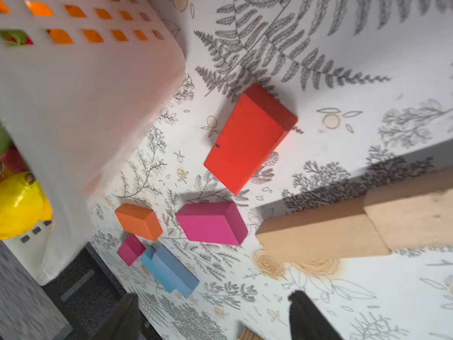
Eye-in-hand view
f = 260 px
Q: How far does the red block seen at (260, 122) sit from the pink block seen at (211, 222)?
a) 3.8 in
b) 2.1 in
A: a
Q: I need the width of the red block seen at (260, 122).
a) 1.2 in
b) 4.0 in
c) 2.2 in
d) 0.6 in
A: a
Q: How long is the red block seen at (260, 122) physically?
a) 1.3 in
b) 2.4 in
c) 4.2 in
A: b
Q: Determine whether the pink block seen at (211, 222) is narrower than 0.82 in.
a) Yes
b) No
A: b
